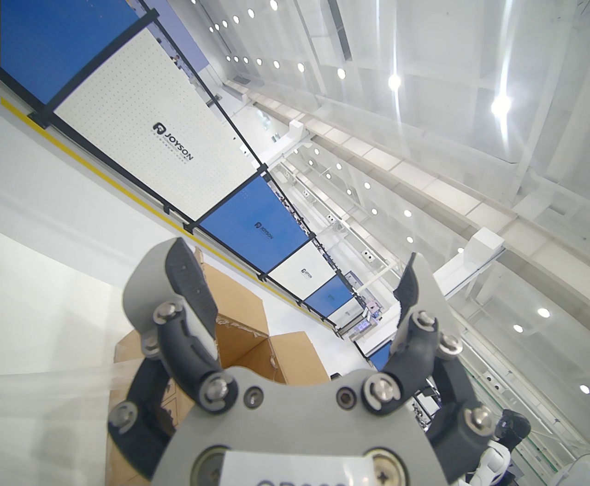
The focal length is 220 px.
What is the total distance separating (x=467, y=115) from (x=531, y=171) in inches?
119.18

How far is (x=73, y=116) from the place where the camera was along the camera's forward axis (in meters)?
1.556

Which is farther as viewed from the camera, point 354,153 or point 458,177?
point 354,153

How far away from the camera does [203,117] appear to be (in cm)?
199.3

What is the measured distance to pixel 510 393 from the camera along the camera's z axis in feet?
24.998

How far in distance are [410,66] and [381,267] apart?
7.096 meters

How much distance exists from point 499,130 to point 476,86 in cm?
159.5

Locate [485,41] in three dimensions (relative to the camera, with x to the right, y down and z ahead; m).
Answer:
(4.795, -5.268, 5.008)

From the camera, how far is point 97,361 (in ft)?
1.160

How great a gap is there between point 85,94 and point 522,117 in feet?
31.480

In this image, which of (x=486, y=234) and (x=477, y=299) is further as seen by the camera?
(x=477, y=299)

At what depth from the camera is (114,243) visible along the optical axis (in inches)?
57.21

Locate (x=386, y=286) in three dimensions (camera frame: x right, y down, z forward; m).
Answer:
(3.444, 1.747, 8.829)

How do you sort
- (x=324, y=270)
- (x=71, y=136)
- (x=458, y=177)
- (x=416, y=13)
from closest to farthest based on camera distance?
(x=71, y=136), (x=324, y=270), (x=416, y=13), (x=458, y=177)

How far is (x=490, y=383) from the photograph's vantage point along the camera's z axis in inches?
313.04

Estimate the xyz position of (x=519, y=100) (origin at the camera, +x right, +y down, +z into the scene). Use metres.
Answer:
(6.201, -4.064, 5.567)

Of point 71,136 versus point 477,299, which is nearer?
point 71,136

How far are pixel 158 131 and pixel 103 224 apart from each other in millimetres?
976

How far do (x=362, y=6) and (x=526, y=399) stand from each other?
14.749 m

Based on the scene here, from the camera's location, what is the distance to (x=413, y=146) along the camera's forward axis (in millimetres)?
8632

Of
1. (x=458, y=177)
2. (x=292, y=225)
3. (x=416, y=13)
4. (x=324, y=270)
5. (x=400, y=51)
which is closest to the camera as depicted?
(x=292, y=225)

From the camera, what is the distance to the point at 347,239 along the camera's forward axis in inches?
376.34

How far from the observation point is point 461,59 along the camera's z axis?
570.7cm
